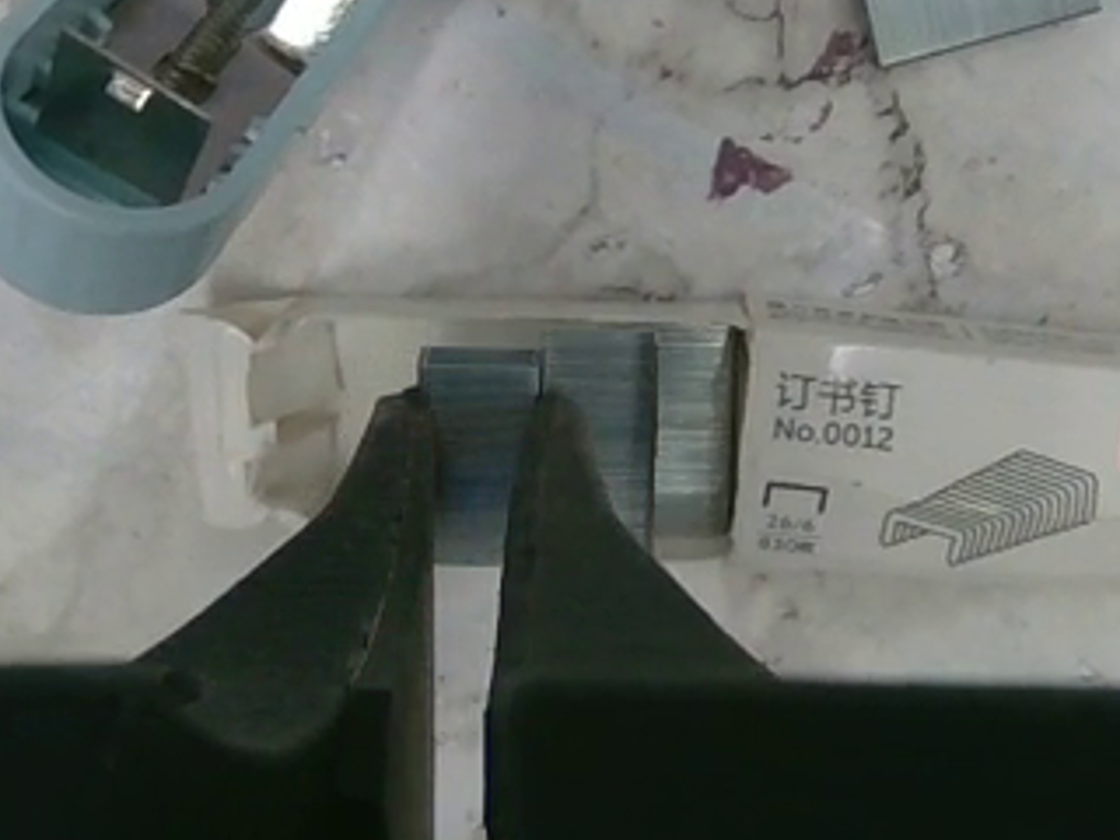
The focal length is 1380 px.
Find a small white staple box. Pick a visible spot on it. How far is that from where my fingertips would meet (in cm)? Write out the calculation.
Where the fingertips would meet: at (491, 432), depth ≈ 14.9 cm
Small white staple box: at (943, 449), depth ≈ 15.0 cm
Forward = object depth − fingertip depth = 15.0 − 14.9 = 0.1 cm
Right of the fingertips ≈ 4.9 cm
Down from the fingertips ≈ 0.2 cm
Distance = √(forward² + right² + down²) = √(0.1² + 4.9² + 0.2²) = 4.9 cm
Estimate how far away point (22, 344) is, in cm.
17.1
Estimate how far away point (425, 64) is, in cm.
16.1
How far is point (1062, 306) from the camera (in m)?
0.167
